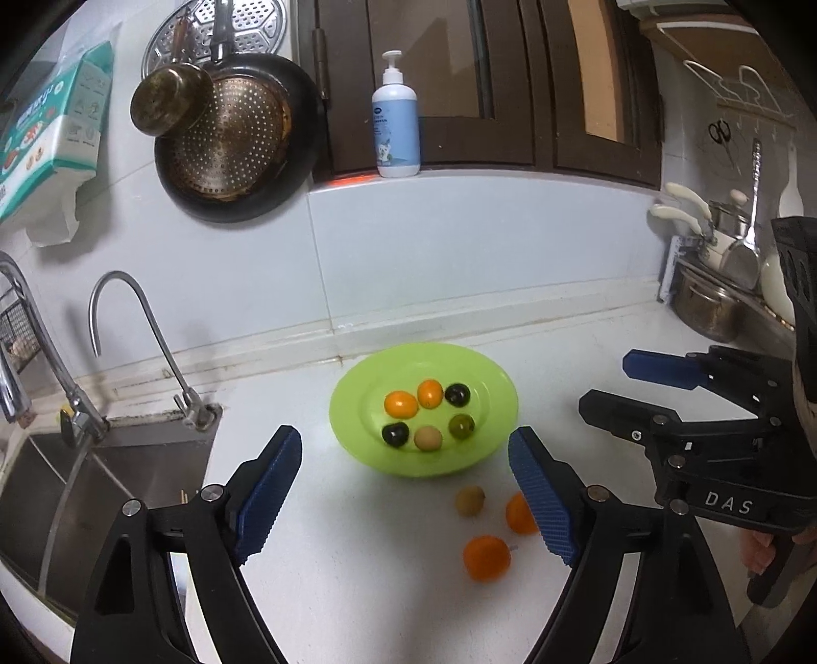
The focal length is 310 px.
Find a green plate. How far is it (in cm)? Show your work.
Location: (358, 416)
Edges: (329, 410), (517, 410)
Size in pixels = 517 - 329 = 188 px
Actual size ≈ 21.4 cm
Depth = focal length × actual size / size in pixels = 310 × 21.4 / 188 = 35.3 cm
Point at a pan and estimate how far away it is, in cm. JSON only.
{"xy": [250, 148], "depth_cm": 26.5}
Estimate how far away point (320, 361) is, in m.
0.465
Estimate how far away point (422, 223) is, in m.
0.401
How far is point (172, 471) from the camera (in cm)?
30.6
